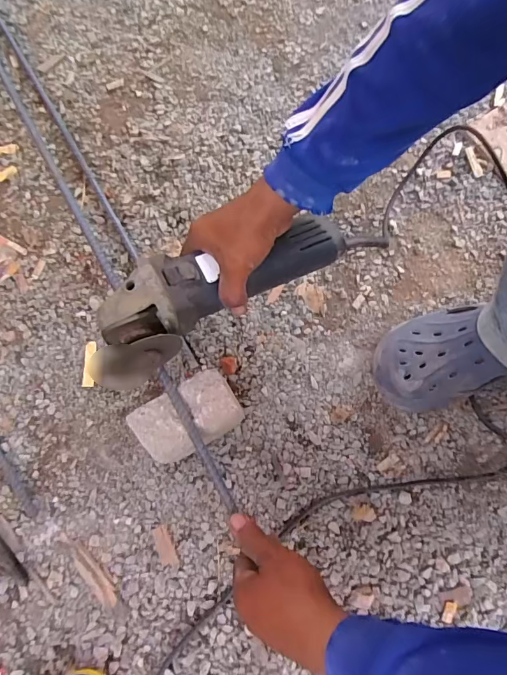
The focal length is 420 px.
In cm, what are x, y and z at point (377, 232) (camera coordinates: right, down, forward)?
(17.1, -14.3, 58.3)

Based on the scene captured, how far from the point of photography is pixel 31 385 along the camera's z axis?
523mm

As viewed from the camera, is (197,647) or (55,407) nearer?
(197,647)

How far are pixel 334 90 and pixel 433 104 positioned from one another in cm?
7.7

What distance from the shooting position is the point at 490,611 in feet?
1.470

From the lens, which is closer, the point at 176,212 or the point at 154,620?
the point at 154,620

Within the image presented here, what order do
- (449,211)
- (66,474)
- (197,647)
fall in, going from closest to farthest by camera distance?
(197,647)
(66,474)
(449,211)

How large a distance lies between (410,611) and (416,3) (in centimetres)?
54.6

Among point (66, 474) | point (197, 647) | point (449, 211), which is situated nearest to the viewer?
point (197, 647)

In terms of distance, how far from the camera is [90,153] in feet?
2.020

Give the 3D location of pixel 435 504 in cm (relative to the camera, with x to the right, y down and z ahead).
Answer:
(21.2, 19.6, 48.4)

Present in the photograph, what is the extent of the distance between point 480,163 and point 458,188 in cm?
4.6

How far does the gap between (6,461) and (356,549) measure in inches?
16.72

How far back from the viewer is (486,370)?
0.454 meters

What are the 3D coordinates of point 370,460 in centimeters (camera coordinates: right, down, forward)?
(14.0, 14.8, 49.8)

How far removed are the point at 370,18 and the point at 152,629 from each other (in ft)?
2.993

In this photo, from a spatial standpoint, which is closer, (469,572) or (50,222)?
(469,572)

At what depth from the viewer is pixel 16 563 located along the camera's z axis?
45.4 cm

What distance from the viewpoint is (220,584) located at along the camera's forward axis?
1.519ft

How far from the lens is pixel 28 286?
1.848ft

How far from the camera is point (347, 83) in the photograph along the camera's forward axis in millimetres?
325

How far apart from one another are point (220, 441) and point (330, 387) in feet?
0.496

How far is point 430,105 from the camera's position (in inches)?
11.89
